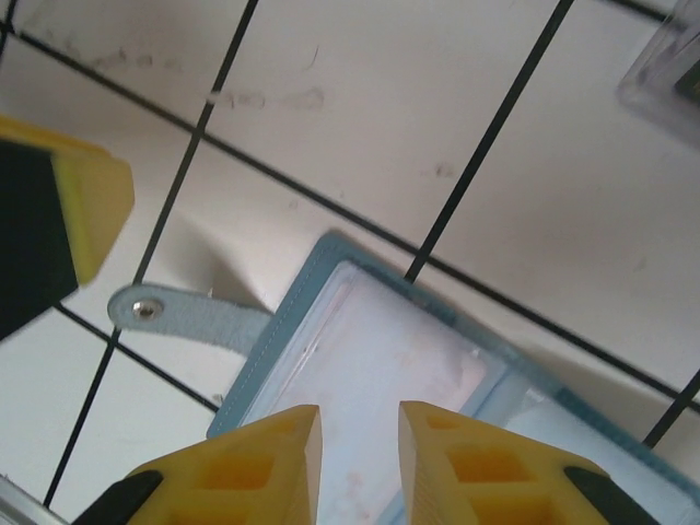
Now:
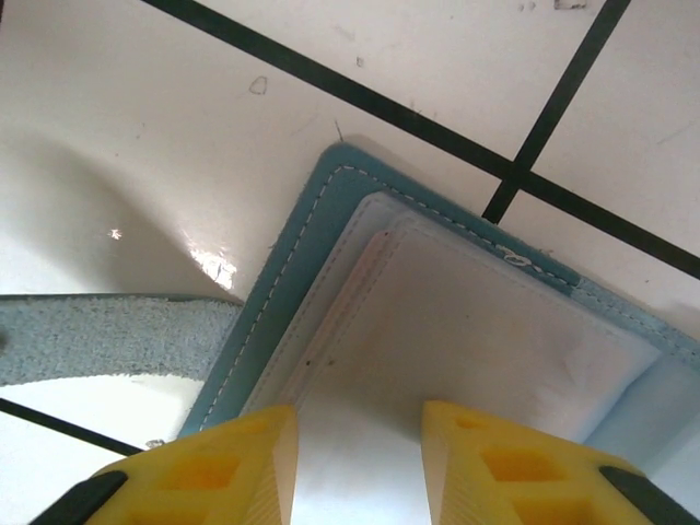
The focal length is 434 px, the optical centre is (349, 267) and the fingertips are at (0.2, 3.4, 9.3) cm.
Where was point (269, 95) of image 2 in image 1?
[298, 209]
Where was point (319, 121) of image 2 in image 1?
[320, 222]
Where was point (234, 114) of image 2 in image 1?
[280, 217]
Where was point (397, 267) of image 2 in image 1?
[354, 303]
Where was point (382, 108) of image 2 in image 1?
[352, 217]
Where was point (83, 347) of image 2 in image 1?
[193, 323]
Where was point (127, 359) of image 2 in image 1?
[211, 335]
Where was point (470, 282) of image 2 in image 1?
[395, 311]
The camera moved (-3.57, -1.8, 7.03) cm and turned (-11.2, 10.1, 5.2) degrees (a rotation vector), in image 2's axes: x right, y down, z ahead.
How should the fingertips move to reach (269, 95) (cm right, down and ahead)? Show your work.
Same point in image 1: (298, 209)
Lens distortion: small
With the camera's turn undone = (298, 209) rotated by (11.2, -10.1, -5.2) degrees = (204, 124)
Shift in x = 204 - 269 = -65 px
Pixels from centre = 204 - 349 = -145 px
Depth = (focal length * move right - pixels from centre * move ahead) / shift = (434 * (-3.57) - (-145) * 7.03) / (-65) = (-1549.38 - (-1019.35)) / (-65) = -530.03 / (-65) = 8.2 cm
Right of the camera = (x - centre x) * depth / focal length = (269 - 349) * 8.2 / 434 = -1.5 cm
Down from the camera = (y - centre y) * depth / focal length = (95 - 267) * 8.2 / 434 = -3.2 cm
Offset = (right, down, depth) - fingertips = (-1.5, -3.2, 8.2) - (0.2, 3.4, 9.3) = (-1.7, -6.6, -1.1) cm
Between the fingers? no
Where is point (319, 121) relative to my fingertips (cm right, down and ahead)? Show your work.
Same point in image 1: (320, 222)
Lens distortion: small
With the camera's turn undone = (320, 222) rotated by (11.2, -10.1, -5.2) degrees = (230, 137)
Shift in x = 230 - 319 = -89 px
Pixels from centre = 230 - 349 = -119 px
Depth = (focal length * move right - pixels from centre * move ahead) / shift = (434 * (-3.57) - (-119) * 7.03) / (-89) = (-1549.38 - (-836.57)) / (-89) = -712.81 / (-89) = 8.0 cm
Right of the camera = (x - centre x) * depth / focal length = (319 - 349) * 8.0 / 434 = -0.6 cm
Down from the camera = (y - centre y) * depth / focal length = (121 - 267) * 8.0 / 434 = -2.7 cm
Offset = (right, down, depth) - fingertips = (-0.6, -2.7, 8.0) - (0.2, 3.4, 9.3) = (-0.8, -6.1, -1.3) cm
Between the fingers? no
